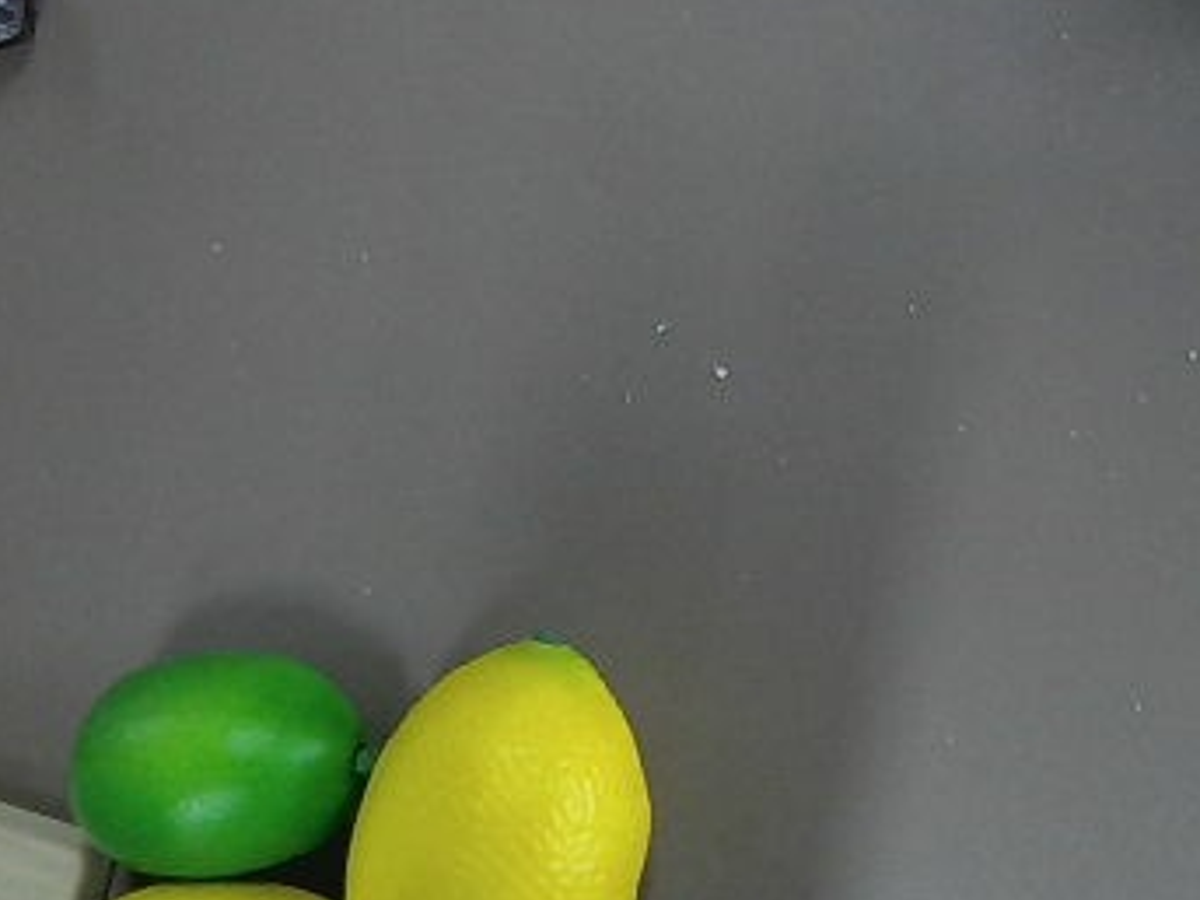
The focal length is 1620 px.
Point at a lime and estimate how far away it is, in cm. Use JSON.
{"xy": [215, 765], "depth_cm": 37.3}
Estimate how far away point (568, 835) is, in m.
0.355
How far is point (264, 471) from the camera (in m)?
0.426
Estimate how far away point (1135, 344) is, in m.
0.404
